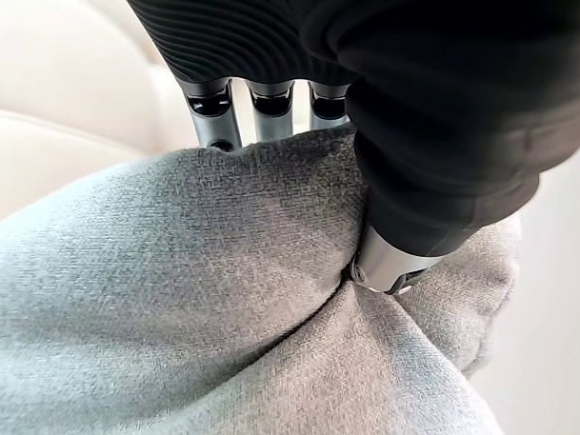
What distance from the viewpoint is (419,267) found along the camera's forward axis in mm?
76

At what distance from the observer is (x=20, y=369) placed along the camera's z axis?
0.08 meters

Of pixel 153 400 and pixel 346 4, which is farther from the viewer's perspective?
pixel 153 400

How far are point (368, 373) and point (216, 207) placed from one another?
0.06 metres

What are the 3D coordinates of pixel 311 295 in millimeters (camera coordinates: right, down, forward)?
(6, 22, 81)

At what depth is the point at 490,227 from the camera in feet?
0.35

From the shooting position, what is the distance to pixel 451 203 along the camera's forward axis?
0.06m

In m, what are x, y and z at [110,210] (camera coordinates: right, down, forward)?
(-0.044, -0.001, 0.075)

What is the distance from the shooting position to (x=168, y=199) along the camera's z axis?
71 mm

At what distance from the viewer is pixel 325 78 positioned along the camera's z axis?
0.08m

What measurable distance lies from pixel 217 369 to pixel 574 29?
0.314 feet

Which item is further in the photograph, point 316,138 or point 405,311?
point 405,311

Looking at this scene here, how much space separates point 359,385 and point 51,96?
1.536 feet

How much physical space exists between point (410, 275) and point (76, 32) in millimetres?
534

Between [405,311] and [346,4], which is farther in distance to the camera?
[405,311]

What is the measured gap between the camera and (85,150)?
1.351ft

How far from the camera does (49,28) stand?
386 millimetres
